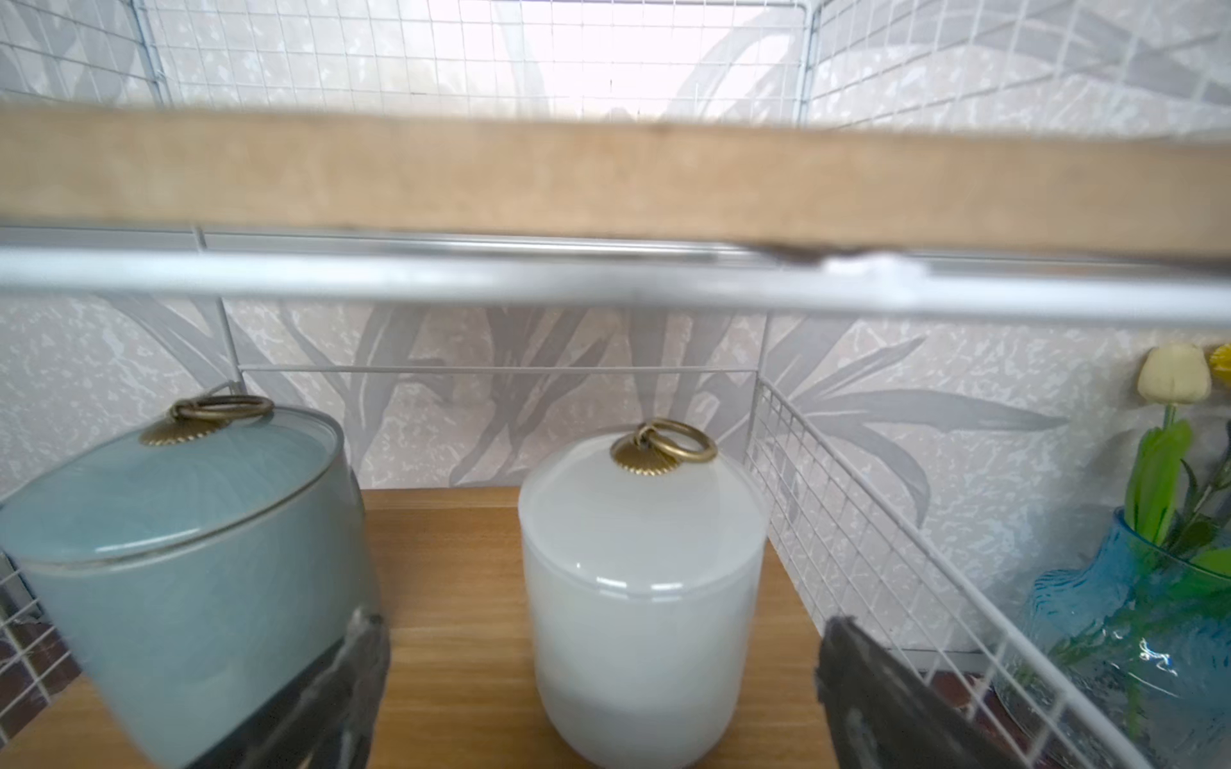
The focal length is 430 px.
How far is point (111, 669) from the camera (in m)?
0.12
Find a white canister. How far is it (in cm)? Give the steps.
Location: (643, 514)
Endpoints: (529, 606), (757, 585)
Apparent size = sqrt((757 - 529)**2 + (606 - 585)**2) = 229 px
Actual size ~ 6.5 cm
Distance from the camera = focal length * actual size / apparent size = 430 * 6.5 / 229 = 12.2 cm
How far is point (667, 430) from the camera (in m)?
0.14
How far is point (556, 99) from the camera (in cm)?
30.4
